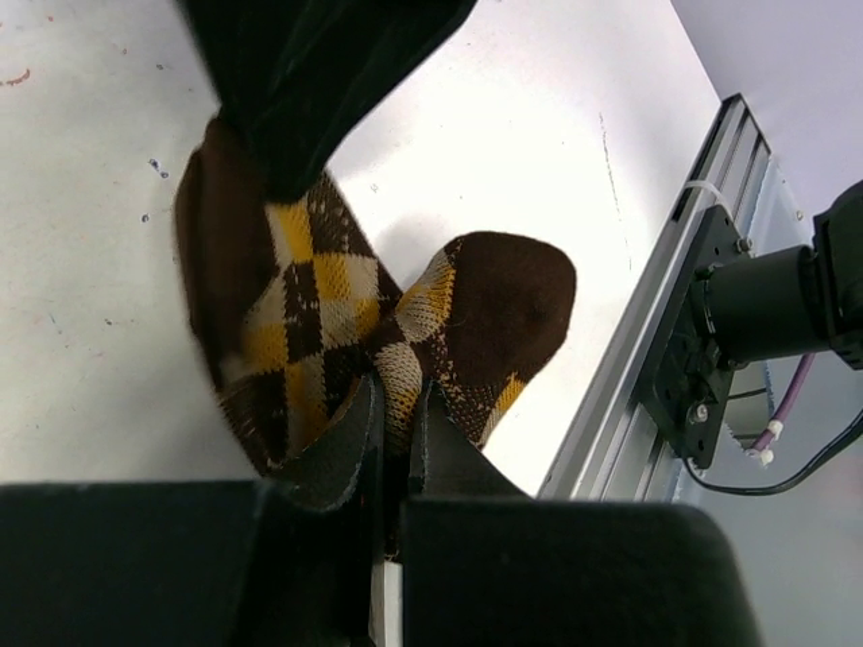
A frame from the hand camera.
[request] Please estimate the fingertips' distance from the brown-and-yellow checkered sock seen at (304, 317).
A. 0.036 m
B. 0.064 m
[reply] A
